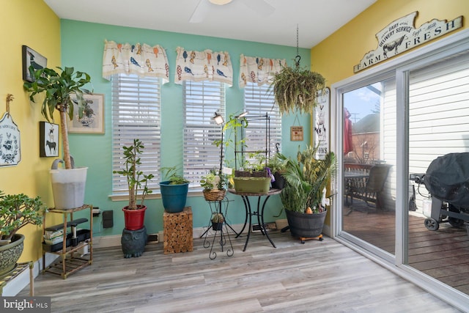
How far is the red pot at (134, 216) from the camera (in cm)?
253.5
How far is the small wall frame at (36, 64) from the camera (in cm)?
205.7
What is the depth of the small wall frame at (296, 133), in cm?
343.9
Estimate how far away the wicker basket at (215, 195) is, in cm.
262.1
